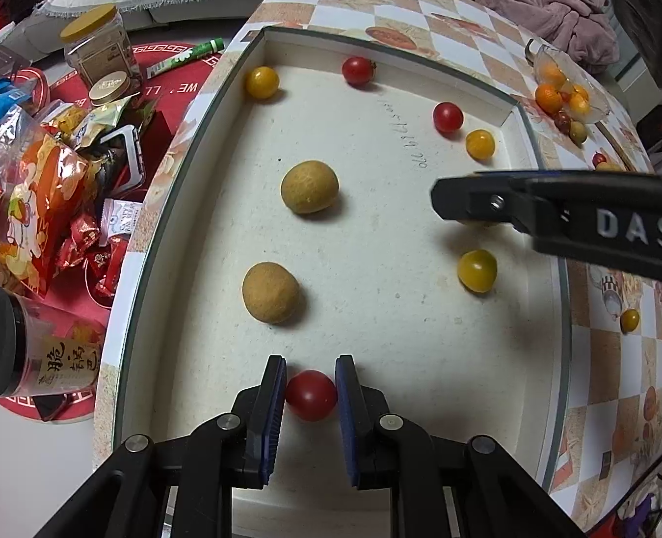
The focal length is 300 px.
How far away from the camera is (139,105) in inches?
15.11

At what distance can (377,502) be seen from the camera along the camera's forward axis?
0.115 metres

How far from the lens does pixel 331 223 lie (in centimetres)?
15.4

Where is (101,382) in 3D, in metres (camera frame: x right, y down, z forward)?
(-0.118, 0.057, 0.115)

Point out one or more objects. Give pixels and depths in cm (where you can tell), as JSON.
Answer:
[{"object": "black-lidded jar", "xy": [14, 344]}, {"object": "red cherry tomato", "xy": [311, 394], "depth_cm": 10.8}, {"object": "yellow tomato", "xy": [262, 82], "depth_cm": 16.2}, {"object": "white tray", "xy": [532, 133], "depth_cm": 17.4}]

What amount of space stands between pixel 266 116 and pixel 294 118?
0.018 metres

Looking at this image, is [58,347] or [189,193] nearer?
[189,193]

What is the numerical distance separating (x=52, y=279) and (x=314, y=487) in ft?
1.329

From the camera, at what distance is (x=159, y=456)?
61 mm

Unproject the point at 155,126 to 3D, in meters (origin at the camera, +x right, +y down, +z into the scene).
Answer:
(-0.231, -0.197, 0.326)

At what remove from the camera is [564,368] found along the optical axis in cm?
12.2

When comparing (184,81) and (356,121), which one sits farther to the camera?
(184,81)

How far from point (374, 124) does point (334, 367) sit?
0.151 meters

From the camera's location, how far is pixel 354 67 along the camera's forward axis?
17.7 cm

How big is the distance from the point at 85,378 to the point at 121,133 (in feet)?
0.931

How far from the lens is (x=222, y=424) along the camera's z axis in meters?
0.073

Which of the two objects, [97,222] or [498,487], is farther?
[97,222]

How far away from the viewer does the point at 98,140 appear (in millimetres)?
268
